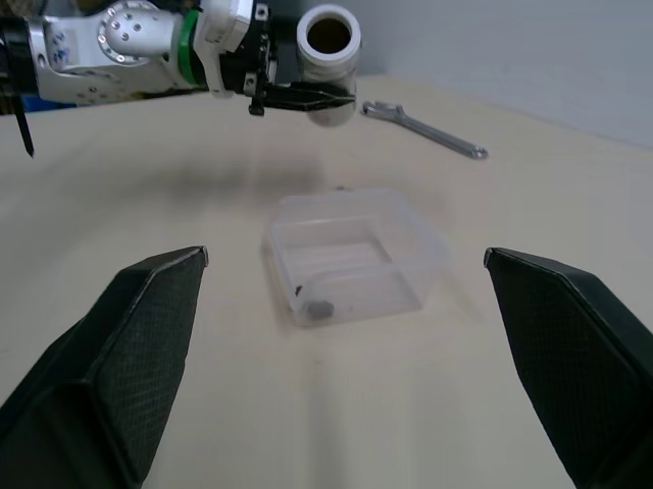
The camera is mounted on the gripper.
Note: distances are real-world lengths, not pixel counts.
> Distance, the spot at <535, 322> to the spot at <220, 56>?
29.7 cm
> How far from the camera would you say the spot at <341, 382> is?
22.9 cm
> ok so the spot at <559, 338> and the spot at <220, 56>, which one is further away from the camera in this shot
The spot at <220, 56>
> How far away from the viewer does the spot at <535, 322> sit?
8.0 cm
